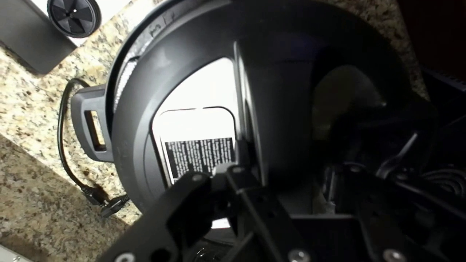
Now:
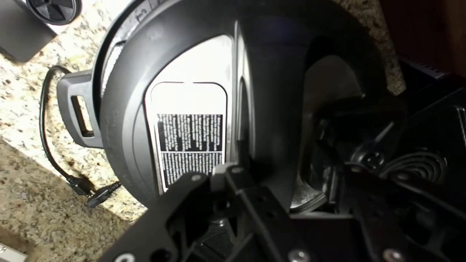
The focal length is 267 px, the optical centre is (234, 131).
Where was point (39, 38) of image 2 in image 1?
[59, 50]
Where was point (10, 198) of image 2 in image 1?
[26, 207]
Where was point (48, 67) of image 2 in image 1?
[67, 80]
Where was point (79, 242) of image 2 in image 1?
[92, 253]
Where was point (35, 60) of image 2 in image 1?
[55, 72]
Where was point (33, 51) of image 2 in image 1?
[53, 64]
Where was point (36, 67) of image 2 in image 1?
[55, 79]
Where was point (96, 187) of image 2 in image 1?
[110, 197]
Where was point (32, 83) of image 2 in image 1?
[51, 95]
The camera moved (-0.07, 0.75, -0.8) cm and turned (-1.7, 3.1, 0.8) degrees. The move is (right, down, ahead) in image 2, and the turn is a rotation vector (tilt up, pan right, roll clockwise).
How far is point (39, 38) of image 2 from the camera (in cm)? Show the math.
In image 1: (59, 50)
Lens distortion: small
With the camera's turn undone = (59, 50) rotated by (1.7, -3.1, -0.8) degrees = (34, 41)
Parallax in x = 34 - 39 = -5 px, too small to triangulate
Estimated depth ~ 45.5 cm
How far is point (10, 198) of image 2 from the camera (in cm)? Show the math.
In image 1: (26, 207)
Lens distortion: small
With the camera's turn undone = (26, 207) rotated by (1.7, -3.1, -0.8) degrees = (5, 205)
Parallax in y = 205 - 198 = 7 px, too small to triangulate
Estimated depth ~ 39.6 cm
